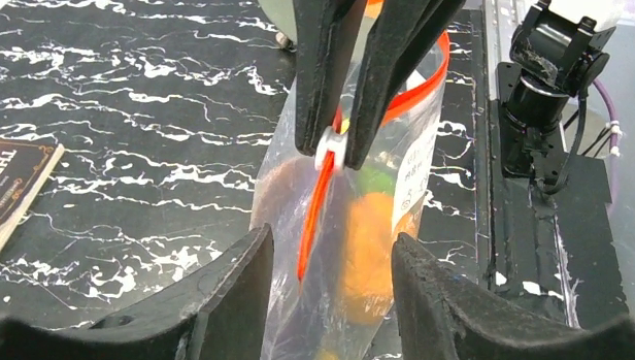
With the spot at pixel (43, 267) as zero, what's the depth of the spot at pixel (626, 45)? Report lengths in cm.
21.6 cm
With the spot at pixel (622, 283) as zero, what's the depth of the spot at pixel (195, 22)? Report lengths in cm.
26.6 cm
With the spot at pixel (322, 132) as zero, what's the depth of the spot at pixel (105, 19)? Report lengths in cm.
52.3 cm
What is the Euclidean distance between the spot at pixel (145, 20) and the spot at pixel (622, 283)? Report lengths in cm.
68.7 cm
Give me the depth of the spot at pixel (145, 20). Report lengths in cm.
67.0 cm
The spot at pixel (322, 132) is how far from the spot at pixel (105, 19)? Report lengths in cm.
64.8 cm
